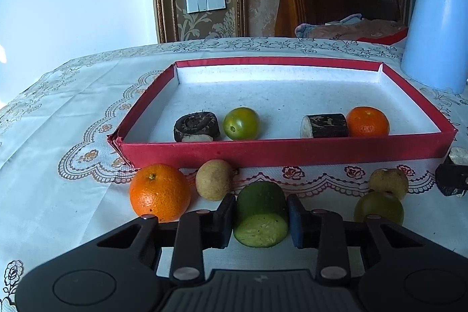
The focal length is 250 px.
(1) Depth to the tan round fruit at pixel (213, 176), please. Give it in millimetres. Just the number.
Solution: 166
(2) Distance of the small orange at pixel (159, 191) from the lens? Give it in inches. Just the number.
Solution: 5.8
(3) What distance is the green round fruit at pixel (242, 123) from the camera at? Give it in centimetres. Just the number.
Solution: 21.6
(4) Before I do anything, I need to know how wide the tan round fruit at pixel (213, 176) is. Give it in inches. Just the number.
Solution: 1.0
